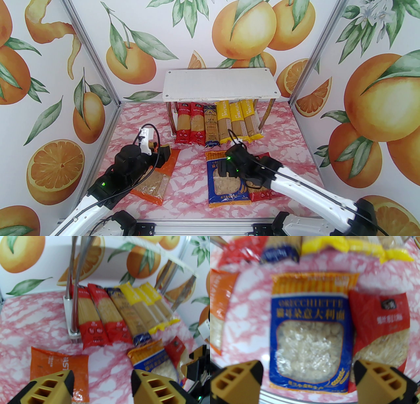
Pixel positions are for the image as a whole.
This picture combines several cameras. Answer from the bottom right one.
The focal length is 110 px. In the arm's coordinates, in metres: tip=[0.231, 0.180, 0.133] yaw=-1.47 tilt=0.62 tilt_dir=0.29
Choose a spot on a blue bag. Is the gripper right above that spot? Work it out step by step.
Blue bag: at (308, 334)
Spot straight below the gripper: (317, 350)
Gap right in the image ~ -0.014 m
Gap up in the image ~ 0.029 m
Image right, in the arm's axes = (cos(yaw), sin(yaw)) = (cos(-1.47), sin(-1.47)) = (0.101, -0.995)
Image up, in the arm's axes = (-sin(yaw), cos(yaw)) = (0.995, 0.101)
Move = gap right * image right + gap up * image up = -0.014 * (0.101, -0.995) + 0.029 * (0.995, 0.101) = (0.027, 0.017) m
New position = tip + move = (0.231, 0.180) + (0.027, 0.017) = (0.258, 0.197) m
Length of the move = sqrt(0.027**2 + 0.017**2) = 0.032 m
Lined up (within 0.02 m)? 0.032 >= 0.02, so no
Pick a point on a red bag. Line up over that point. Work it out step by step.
Red bag: at (380, 328)
Spot straight below the gripper: (317, 350)
Gap right in the image ~ 0.116 m
Gap up in the image ~ 0.034 m
Image right, in the arm's axes = (cos(yaw), sin(yaw)) = (cos(-1.47), sin(-1.47)) = (0.101, -0.995)
Image up, in the arm's axes = (-sin(yaw), cos(yaw)) = (0.995, 0.101)
Move = gap right * image right + gap up * image up = 0.116 * (0.101, -0.995) + 0.034 * (0.995, 0.101) = (0.046, -0.112) m
New position = tip + move = (0.231, 0.180) + (0.046, -0.112) = (0.277, 0.068) m
Length of the move = sqrt(0.046**2 + (-0.112)**2) = 0.121 m
Lined up before the move (within 0.02 m)? 0.121 >= 0.02, so no
